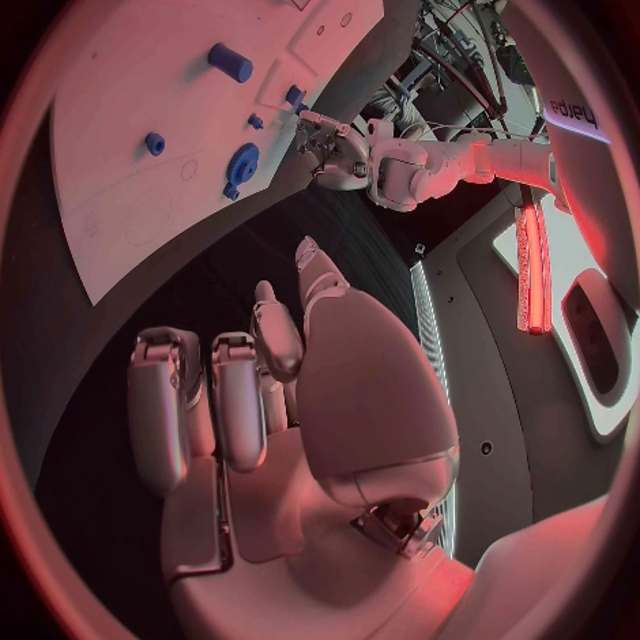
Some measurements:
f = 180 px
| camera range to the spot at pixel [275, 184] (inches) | 17 |
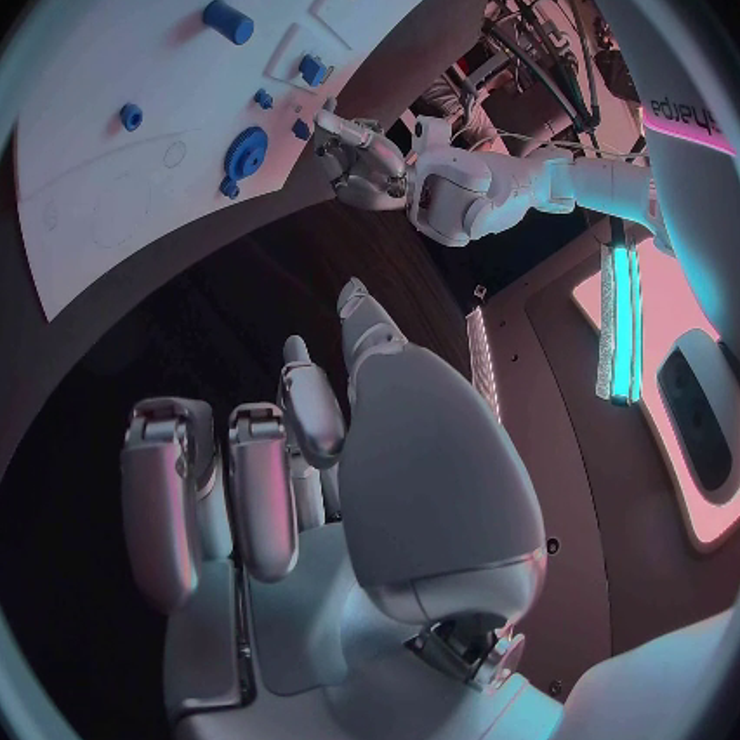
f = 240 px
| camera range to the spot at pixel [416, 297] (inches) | 74 |
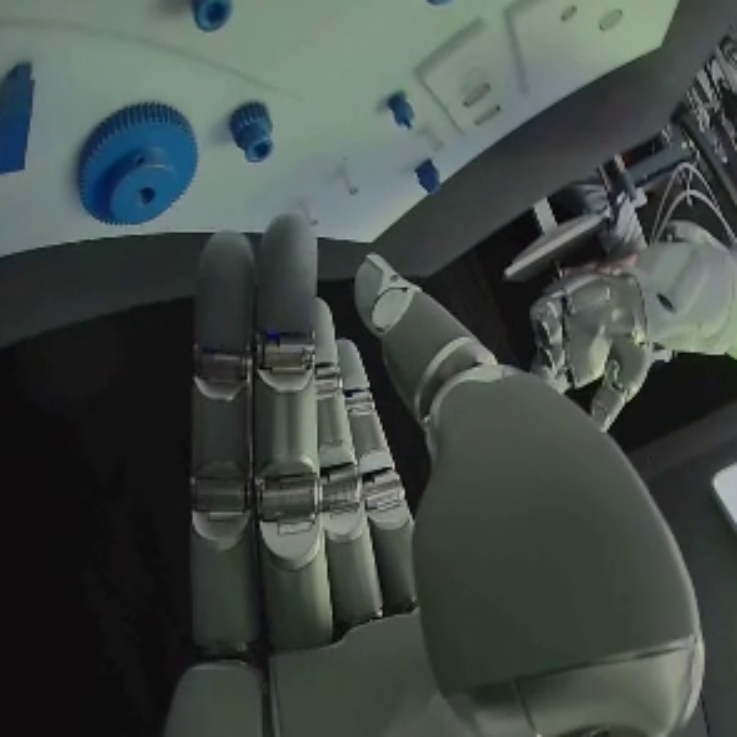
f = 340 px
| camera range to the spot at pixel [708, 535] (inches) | 45 |
